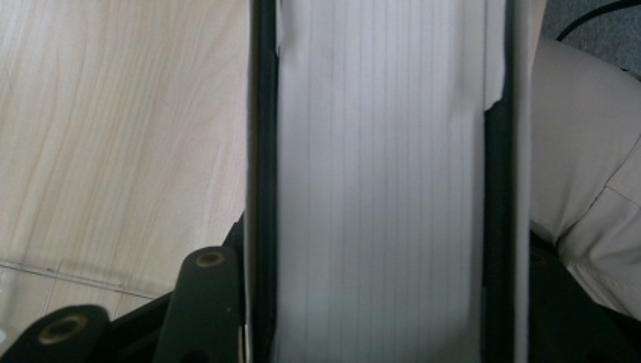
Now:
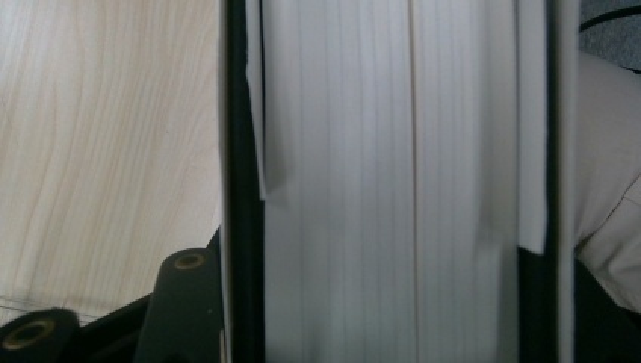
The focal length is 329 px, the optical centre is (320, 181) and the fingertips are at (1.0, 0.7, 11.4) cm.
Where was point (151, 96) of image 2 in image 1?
[152, 68]
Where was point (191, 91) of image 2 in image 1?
[191, 65]
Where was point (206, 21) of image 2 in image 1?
out of view
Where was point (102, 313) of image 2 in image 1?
[96, 278]
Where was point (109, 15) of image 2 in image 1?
out of view
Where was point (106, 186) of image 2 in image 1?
[105, 154]
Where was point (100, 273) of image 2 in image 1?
[95, 238]
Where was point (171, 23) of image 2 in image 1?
out of view
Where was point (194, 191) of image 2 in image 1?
[191, 162]
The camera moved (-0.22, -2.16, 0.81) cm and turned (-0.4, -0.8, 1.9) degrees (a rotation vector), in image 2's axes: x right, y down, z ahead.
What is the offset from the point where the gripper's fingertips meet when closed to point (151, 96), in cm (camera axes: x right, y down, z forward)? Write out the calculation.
In image 1: (152, 68)
Lens distortion: small
Without the rotation = (152, 68) rotated by (0.4, 0.8, -1.9) degrees = (154, 72)
Parallax in y = 72 − 96 = -24 px
Pixels from centre = 72 − 181 = -109 px
Depth = (focal length × move down − pixels from centre × move ahead) ÷ parallax = (329 × (-2.16) − (-109) × 0.81) ÷ (-24) = (-710.64 − (-88.29)) ÷ (-24) = -622.35 ÷ (-24) = 25.9 cm
Right of the camera ≈ -13.4 cm
Down from the camera ≈ -6.8 cm
From the fingertips = (right, down, depth) − fingertips = (-13.4, -6.8, 25.9) − (1.0, 0.7, 11.4) = (-14.4, -7.5, 14.5) cm
Between the fingers? no
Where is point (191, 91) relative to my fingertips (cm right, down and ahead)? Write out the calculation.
In image 1: (191, 65)
Lens distortion: small
Without the rotation = (191, 65) rotated by (0.4, 0.8, -1.9) degrees = (192, 67)
Parallax in y = 67 − 91 = -24 px
Pixels from centre = 67 − 181 = -114 px
Depth = (focal length × move down − pixels from centre × move ahead) ÷ parallax = (329 × (-2.16) − (-114) × 0.81) ÷ (-24) = (-710.64 − (-92.34)) ÷ (-24) = -618.3 ÷ (-24) = 25.8 cm
Right of the camera = (x − centre x) × depth ÷ focal length = (191 − 320) × 25.8 ÷ 329 = -10.1 cm
Down from the camera = (y − centre y) × depth ÷ focal length = (91 − 181) × 25.8 ÷ 329 = -7.1 cm
From the fingertips = (right, down, depth) − fingertips = (-10.1, -7.1, 25.8) − (1.0, 0.7, 11.4) = (-11.1, -7.8, 14.4) cm
Between the fingers? no
